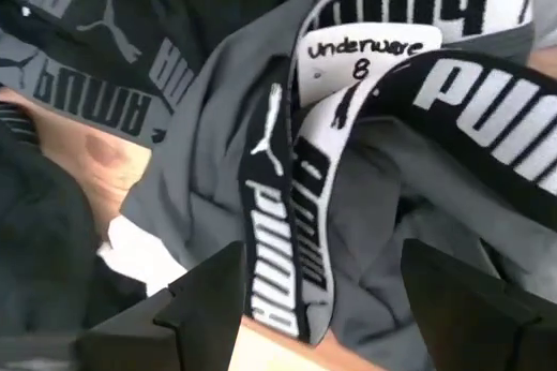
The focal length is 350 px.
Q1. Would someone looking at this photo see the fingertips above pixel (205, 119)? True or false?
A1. false

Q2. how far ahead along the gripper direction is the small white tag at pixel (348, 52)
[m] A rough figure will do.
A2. 0.04

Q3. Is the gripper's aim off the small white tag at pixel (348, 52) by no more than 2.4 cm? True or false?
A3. false

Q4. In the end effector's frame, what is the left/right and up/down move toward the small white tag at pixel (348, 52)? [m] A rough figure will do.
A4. right by 0.01 / up by 0.06

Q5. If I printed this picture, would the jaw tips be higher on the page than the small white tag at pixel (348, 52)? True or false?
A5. false

